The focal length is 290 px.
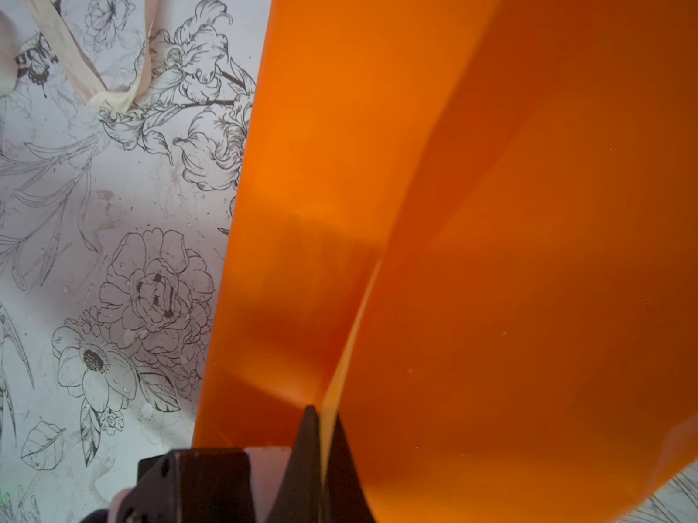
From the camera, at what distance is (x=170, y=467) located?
0.09m

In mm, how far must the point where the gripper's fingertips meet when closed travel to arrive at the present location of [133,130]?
269

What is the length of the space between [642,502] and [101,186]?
413mm

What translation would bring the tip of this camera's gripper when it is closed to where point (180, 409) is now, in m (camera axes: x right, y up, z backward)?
(-0.120, -0.059, -0.123)

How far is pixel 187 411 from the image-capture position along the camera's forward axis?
0.710 feet

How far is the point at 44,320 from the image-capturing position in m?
0.24

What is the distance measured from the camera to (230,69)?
0.718 ft

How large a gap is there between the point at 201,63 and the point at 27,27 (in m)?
0.21

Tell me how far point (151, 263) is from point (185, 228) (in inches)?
1.62

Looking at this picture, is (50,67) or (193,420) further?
(50,67)

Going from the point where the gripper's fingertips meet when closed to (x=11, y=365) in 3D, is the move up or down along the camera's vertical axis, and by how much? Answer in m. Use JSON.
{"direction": "down", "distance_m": 0.043}

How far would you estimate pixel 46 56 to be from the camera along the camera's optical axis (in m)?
0.25

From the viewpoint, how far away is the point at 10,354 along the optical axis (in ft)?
0.81

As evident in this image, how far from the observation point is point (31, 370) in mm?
241

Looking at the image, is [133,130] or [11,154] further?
[11,154]

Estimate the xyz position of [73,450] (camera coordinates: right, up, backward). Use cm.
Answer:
(-23.7, -15.3, -23.1)

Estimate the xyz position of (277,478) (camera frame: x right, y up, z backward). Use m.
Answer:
(-0.024, -0.066, -0.095)

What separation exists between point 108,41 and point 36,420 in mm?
327

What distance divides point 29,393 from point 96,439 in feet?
0.28

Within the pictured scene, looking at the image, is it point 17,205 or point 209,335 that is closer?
point 209,335

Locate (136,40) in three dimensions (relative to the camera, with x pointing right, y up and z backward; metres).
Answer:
(-0.186, 0.181, -0.233)

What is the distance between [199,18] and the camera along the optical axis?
0.22m

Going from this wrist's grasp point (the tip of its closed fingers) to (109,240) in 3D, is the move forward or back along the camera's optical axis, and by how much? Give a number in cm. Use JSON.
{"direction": "forward", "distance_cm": 13.7}

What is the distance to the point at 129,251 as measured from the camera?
0.750 feet

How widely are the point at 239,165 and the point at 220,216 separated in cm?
3.9
